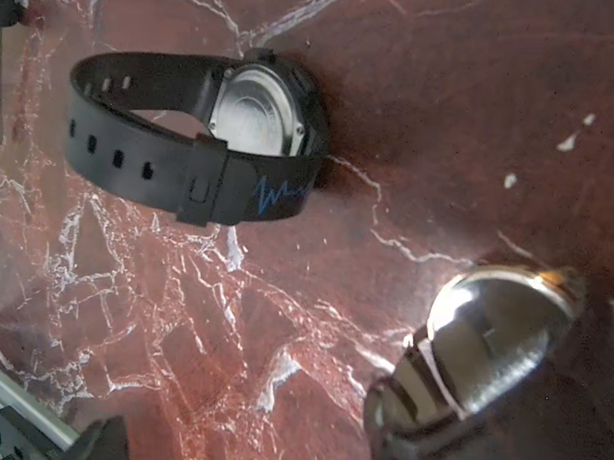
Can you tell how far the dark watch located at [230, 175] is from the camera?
124 mm

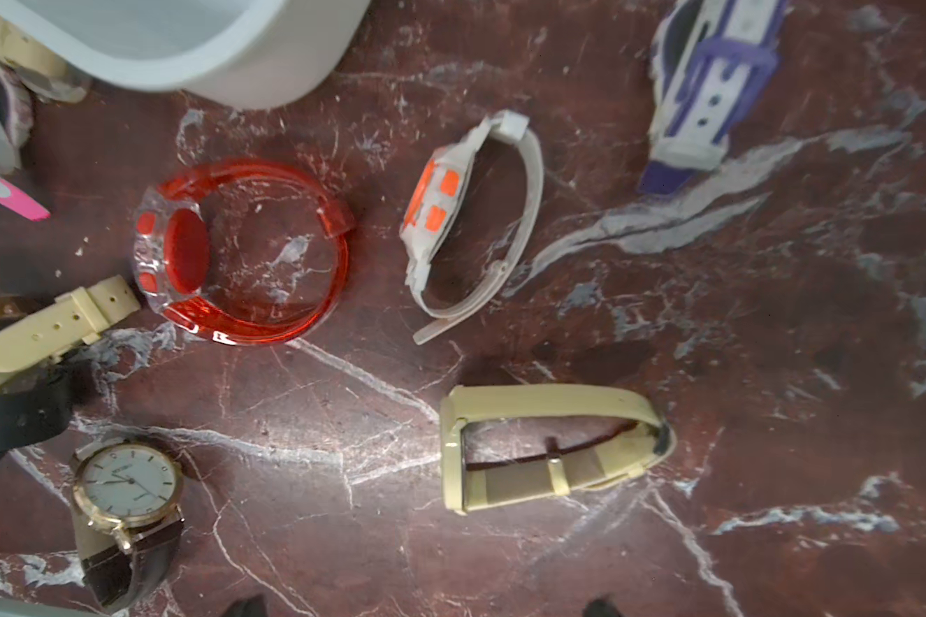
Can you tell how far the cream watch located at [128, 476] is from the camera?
197 mm

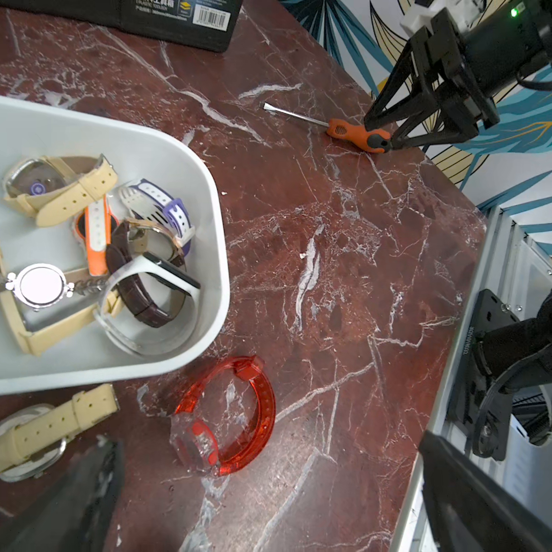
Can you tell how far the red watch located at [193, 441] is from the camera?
186 mm

